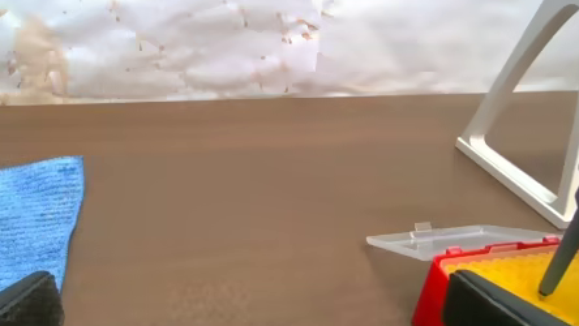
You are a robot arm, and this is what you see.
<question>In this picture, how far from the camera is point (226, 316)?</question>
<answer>30.2cm</answer>
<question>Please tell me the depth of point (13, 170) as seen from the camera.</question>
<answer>40.0cm</answer>
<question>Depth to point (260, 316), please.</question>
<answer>30.6cm</answer>
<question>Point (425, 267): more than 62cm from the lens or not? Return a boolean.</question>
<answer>False</answer>
